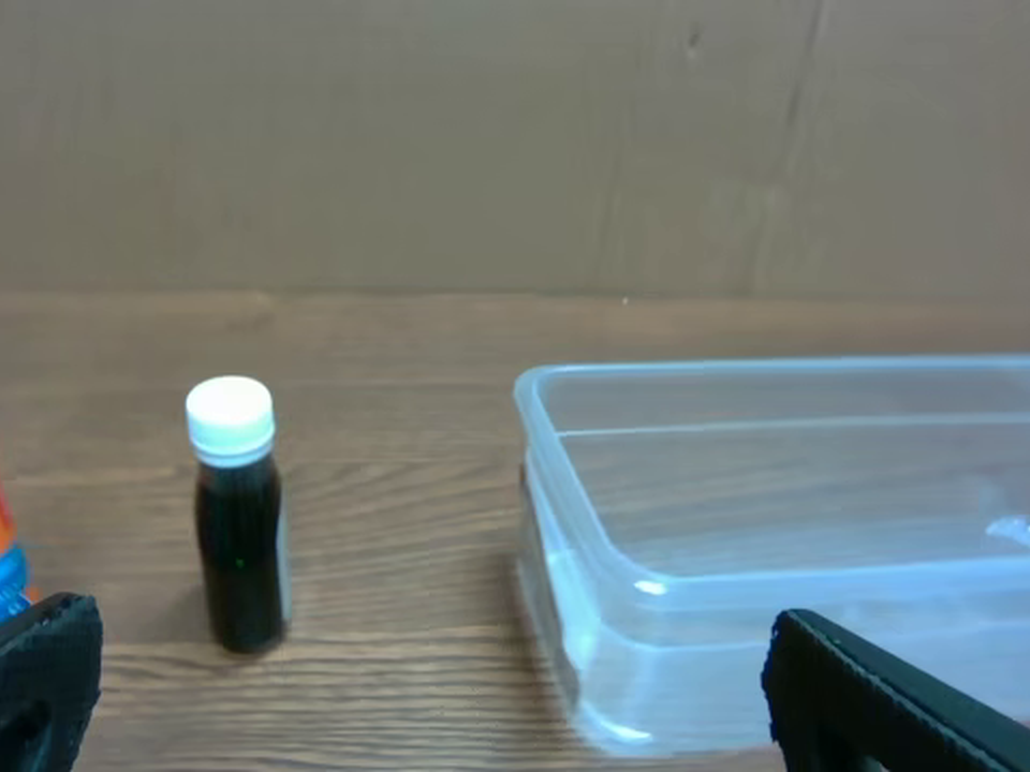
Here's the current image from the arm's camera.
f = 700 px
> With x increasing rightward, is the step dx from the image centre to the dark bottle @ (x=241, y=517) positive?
no
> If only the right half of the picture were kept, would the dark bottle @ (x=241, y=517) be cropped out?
yes
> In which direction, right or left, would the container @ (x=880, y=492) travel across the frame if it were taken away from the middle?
right
